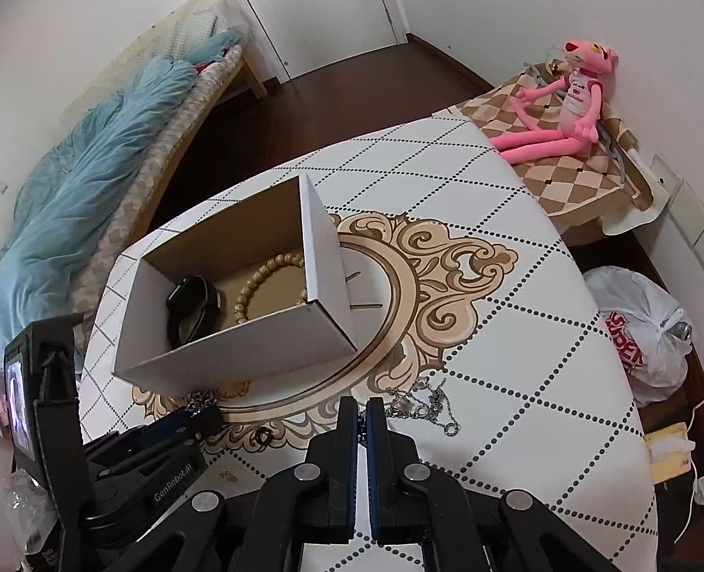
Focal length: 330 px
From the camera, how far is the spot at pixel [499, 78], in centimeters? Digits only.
96.7
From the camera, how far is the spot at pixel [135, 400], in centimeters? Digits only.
27.3
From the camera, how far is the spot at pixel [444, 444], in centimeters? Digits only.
17.2
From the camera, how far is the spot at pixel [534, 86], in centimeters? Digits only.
64.0
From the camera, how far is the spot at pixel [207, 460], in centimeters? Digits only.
21.2
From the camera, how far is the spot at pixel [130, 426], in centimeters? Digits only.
25.7
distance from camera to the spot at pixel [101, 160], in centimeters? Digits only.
58.4
